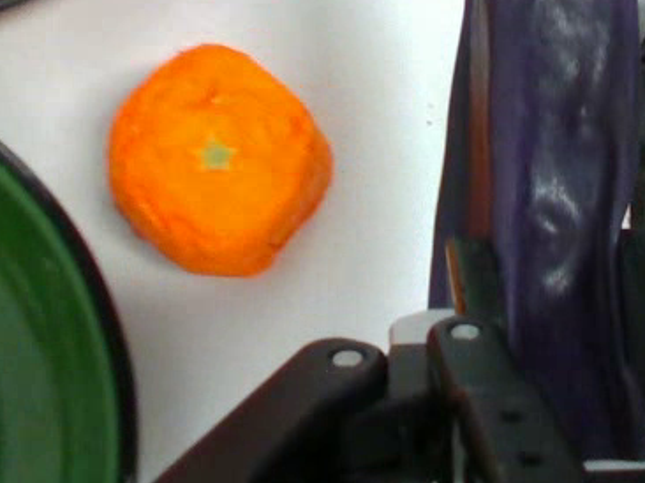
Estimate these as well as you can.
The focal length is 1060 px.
If the small orange at (217, 184) were picked up and set down at the long purple eggplant, which way would it have moved across the image: left or right?
right
In camera depth, does carrying the long purple eggplant to the small orange at (217, 184) take it farther from the lens or closer to the lens?
farther
With the gripper fingers opening to 1 inch, is the small orange at (217, 184) too wide to fit between them?
yes
